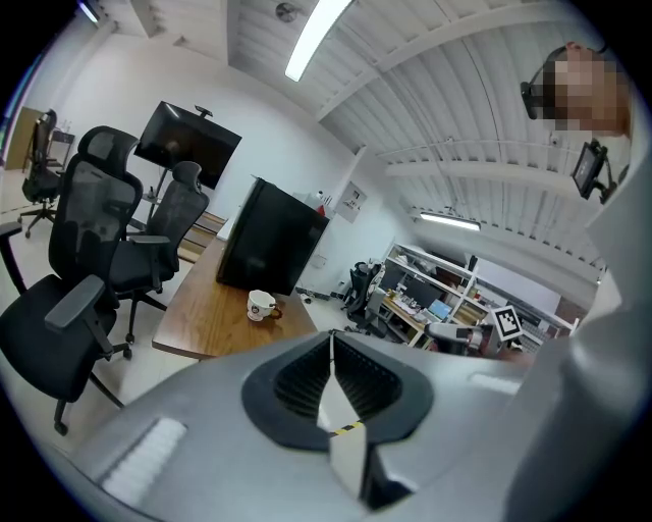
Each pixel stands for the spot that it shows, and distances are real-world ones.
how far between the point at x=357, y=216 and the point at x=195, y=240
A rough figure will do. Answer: Approximately 2.6 metres
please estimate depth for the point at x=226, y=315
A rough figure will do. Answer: Approximately 0.5 metres
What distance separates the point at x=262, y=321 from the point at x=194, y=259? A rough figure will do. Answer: Approximately 1.9 metres
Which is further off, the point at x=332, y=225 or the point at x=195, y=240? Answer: The point at x=332, y=225
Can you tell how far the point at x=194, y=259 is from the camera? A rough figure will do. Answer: Approximately 1.6 metres
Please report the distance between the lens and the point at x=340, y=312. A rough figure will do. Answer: Approximately 2.8 metres
